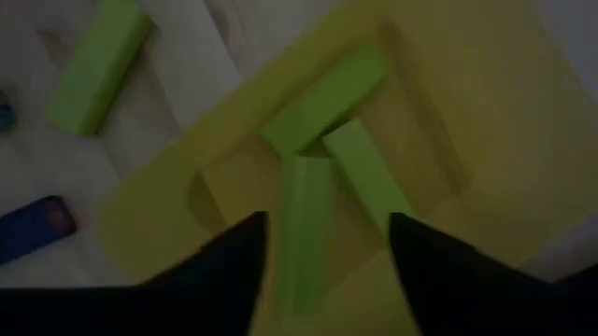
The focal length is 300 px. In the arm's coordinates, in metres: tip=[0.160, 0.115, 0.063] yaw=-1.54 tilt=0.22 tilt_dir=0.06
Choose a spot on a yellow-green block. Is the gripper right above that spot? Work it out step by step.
Yellow-green block: at (349, 145)
Going straight down, the gripper lands at: (320, 186)
Offset right in the image ≈ 0.016 m
Offset up in the image ≈ 0.024 m
Image right, in the arm's axes = (cos(yaw), sin(yaw)) = (cos(-1.54), sin(-1.54)) = (0.031, -1.000)
Image up, in the arm's axes = (-sin(yaw), cos(yaw)) = (1.000, 0.031)
Move = offset right × image right + offset up × image up = 0.016 × (0.031, -1.000) + 0.024 × (1.000, 0.031) = (0.024, -0.015) m
Goal = tip + move = (0.160, 0.115) + (0.024, -0.015) = (0.184, 0.100) m
Distance to move = √(0.024² + (-0.015)²) = 0.028 m
Lined up (within 0.02 m)? 0.028 ≥ 0.02, so no
